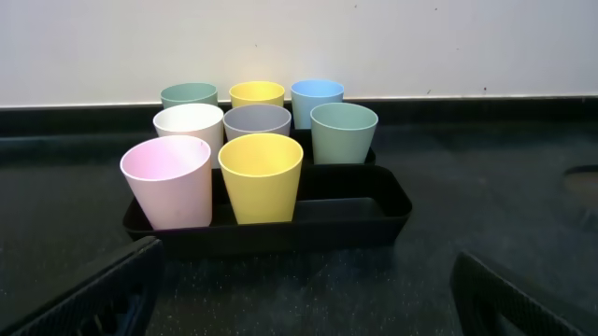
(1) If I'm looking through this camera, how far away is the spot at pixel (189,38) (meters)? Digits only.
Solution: 0.421
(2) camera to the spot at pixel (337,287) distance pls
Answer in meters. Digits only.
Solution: 0.254
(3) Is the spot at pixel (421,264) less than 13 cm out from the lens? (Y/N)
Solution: N
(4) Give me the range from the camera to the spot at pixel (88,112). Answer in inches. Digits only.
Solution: 17.9
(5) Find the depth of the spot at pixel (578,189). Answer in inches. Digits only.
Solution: 15.0
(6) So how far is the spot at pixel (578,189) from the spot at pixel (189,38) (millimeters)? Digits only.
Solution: 550
